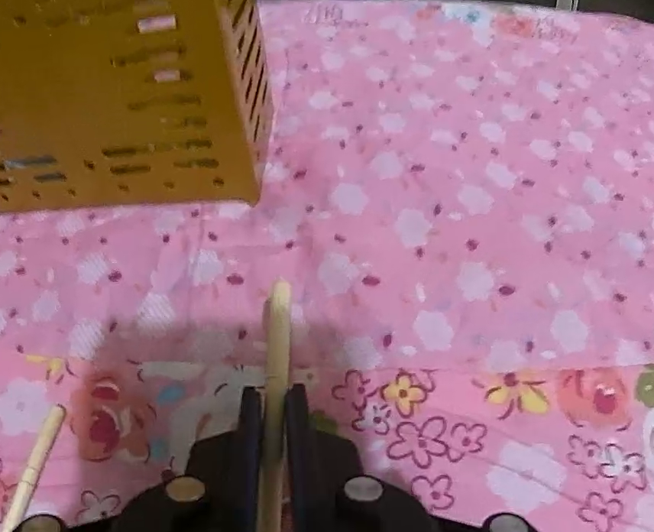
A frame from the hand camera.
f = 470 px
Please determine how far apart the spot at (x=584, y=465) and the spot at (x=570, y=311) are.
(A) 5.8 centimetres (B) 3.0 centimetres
A
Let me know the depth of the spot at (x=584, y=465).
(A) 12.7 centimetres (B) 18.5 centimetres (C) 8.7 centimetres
A
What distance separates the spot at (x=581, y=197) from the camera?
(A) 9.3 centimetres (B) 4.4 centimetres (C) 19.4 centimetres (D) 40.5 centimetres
C
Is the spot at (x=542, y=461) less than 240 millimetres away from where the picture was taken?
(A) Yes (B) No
A
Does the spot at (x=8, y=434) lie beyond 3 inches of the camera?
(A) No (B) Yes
B
